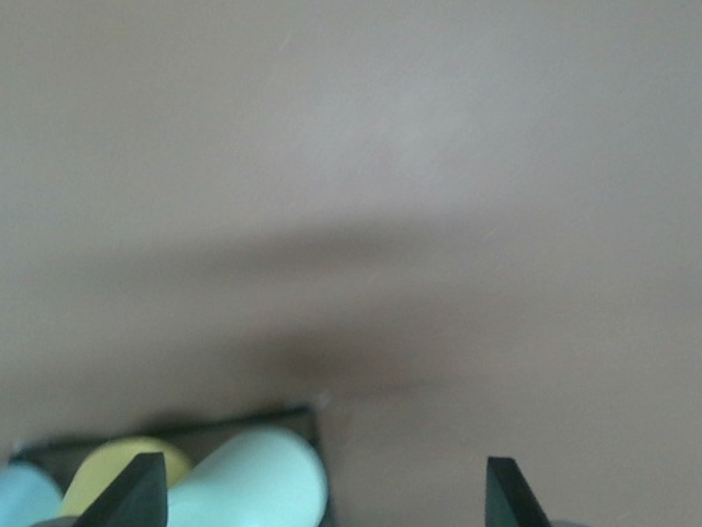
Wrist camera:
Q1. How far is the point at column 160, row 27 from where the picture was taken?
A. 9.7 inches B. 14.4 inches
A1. B

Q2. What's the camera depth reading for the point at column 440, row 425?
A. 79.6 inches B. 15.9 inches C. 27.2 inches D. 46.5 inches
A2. B

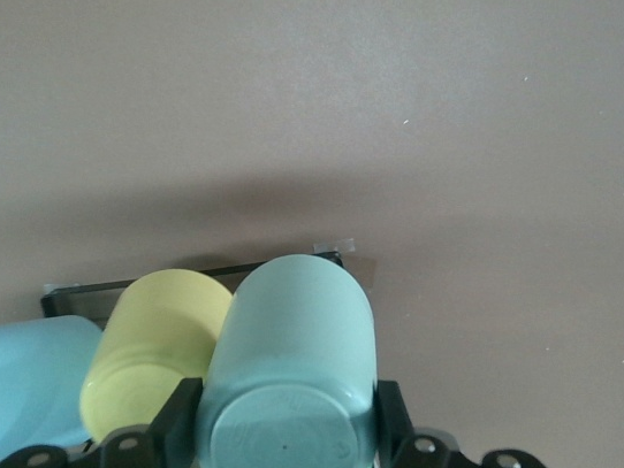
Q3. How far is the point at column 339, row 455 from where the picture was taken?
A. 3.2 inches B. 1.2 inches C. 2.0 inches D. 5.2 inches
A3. D

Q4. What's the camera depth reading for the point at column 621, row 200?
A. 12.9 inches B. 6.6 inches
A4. A

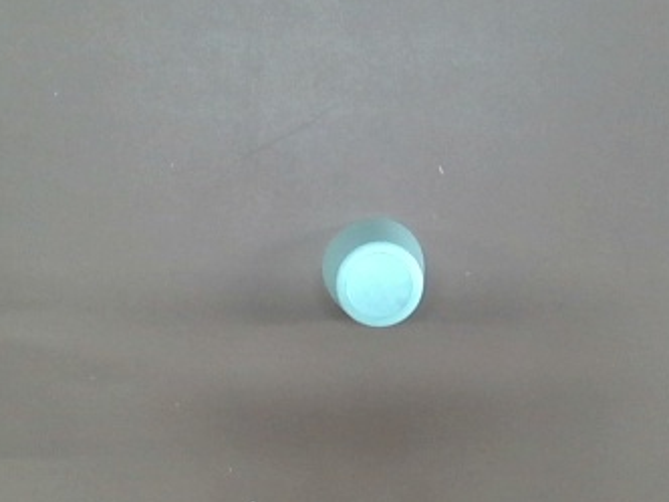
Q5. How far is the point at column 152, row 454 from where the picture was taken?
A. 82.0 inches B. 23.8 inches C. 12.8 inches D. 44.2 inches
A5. B

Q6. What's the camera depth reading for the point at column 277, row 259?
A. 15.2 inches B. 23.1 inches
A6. B

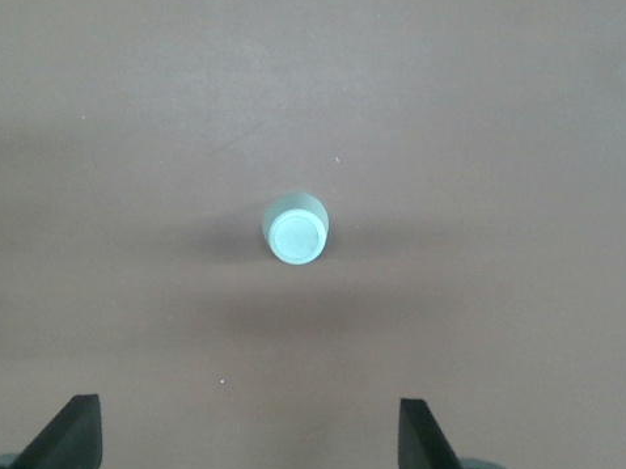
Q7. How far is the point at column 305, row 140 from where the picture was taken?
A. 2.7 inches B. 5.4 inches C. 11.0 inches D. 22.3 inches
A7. D

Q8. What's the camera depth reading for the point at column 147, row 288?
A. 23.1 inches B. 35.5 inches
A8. A

